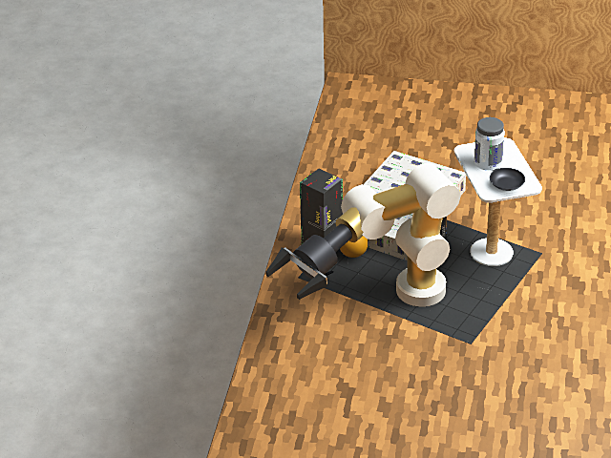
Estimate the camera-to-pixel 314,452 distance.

3.12 meters

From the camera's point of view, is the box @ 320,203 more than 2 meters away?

yes

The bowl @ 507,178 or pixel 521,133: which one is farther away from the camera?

pixel 521,133

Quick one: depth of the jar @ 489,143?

3.40 meters

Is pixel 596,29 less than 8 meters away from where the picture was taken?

yes

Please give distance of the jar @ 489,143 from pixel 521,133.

0.62 meters

